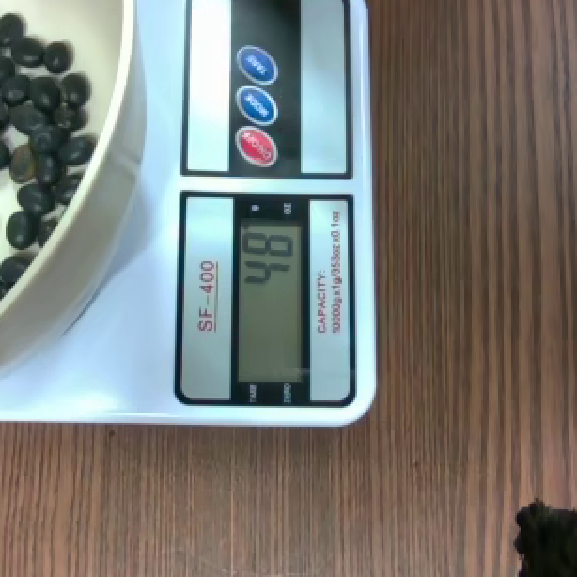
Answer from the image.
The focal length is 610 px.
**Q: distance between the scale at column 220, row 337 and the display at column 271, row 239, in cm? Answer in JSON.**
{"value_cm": 3.5}

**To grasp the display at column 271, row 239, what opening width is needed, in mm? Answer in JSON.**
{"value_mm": 20}

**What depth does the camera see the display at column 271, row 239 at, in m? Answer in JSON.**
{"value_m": 0.196}

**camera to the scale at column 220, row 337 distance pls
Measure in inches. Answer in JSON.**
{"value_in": 7.5}

